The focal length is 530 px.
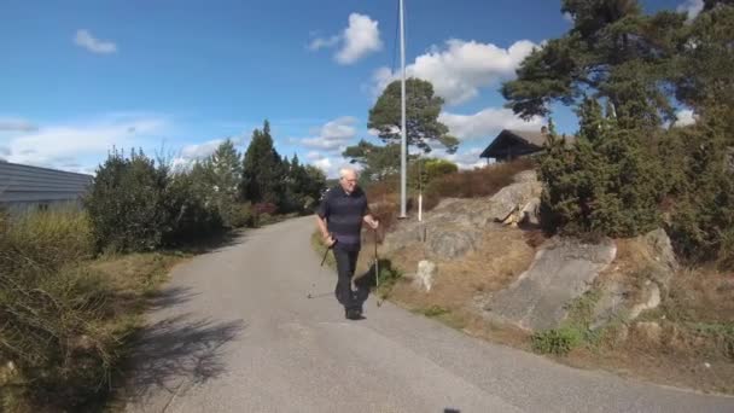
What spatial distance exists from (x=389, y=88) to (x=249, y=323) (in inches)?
1619

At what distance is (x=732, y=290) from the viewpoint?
668cm

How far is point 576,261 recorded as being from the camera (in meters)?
7.39

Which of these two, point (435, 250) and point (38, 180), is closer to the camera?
point (435, 250)

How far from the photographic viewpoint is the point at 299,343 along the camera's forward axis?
20.0ft

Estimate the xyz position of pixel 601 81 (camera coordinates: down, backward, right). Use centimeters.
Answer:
(-557, -2355, 1046)

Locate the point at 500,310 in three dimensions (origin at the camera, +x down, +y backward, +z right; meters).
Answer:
(1.39, -7.02, 1.77)

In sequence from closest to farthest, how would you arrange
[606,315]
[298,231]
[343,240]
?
[606,315] < [343,240] < [298,231]

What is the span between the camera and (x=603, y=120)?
857 cm

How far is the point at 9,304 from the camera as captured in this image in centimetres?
397

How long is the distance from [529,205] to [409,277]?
395 centimetres

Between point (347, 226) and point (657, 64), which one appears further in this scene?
point (657, 64)

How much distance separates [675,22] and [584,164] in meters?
17.5

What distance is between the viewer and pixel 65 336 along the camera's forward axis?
14.1ft

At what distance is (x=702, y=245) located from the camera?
7.70 metres

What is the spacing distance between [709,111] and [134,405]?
10269mm

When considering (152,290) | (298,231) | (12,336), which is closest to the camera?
(12,336)

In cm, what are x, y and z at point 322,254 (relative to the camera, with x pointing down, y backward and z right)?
(136, -1508, -126)

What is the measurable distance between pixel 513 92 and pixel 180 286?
68.4 ft

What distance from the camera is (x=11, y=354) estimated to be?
4031 millimetres

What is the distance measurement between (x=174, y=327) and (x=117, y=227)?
320 inches

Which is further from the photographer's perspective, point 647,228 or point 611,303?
point 647,228

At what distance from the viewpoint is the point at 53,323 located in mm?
4152
